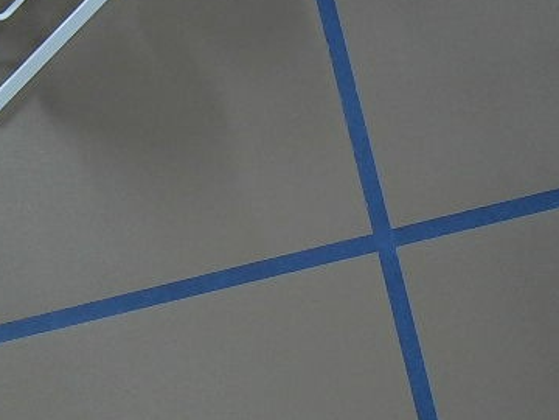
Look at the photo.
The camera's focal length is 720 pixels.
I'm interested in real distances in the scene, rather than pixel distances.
### The point at (19, 100) is how far from the point at (536, 27)? Reply in plain English.
The point at (536, 27) and the point at (19, 100) sit about 294 mm from each other.

### What's the z-distance of the point at (180, 353) from the camera? Reply in plain English.
The camera is separated from the point at (180, 353) by 399 mm.

### Depth estimate for the point at (336, 416), please. Reply in plain English.
The point at (336, 416) sits 384 mm from the camera.

